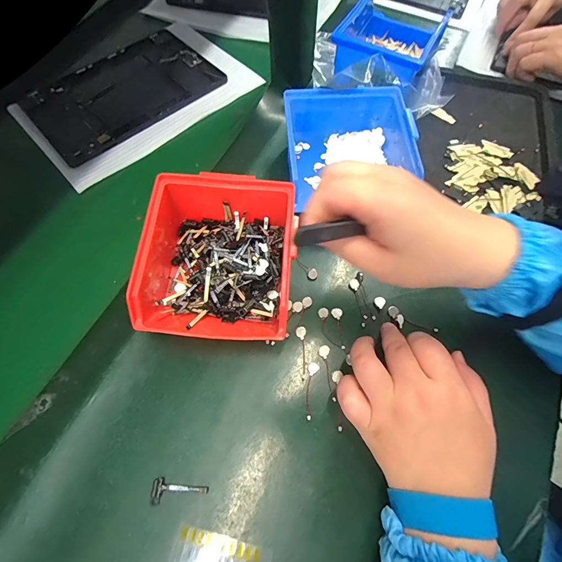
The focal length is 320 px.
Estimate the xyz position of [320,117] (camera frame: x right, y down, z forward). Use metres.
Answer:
(0.043, -0.181, 0.357)

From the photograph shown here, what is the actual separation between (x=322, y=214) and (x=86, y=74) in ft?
1.46

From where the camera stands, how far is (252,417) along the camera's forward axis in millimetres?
265

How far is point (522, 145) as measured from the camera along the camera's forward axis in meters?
0.37

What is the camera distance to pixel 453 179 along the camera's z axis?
1.152 feet

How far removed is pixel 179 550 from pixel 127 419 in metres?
0.10

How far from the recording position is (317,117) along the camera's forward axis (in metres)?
0.36

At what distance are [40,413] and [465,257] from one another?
1.078 ft

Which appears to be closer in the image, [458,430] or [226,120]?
[458,430]

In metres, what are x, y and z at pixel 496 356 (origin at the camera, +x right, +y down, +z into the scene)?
(0.194, 0.068, 0.292)

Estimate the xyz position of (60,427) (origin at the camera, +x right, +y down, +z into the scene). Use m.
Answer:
(-0.174, 0.116, 0.256)

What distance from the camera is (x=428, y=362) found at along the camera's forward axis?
22.3cm

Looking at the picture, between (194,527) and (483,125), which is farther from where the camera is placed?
(483,125)

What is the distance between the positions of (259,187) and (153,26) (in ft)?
1.32

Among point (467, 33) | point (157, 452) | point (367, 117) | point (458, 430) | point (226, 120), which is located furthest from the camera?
point (467, 33)

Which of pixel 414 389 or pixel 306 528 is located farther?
pixel 306 528

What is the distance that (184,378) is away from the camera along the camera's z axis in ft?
0.91

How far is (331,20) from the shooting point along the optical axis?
20.87 inches

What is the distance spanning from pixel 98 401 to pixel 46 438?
4.3cm

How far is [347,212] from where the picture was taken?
19.1 centimetres

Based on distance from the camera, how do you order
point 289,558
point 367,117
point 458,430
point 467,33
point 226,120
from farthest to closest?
point 467,33
point 226,120
point 367,117
point 289,558
point 458,430

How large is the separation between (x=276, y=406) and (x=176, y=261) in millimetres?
161

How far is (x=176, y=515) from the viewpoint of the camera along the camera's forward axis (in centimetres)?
23.7
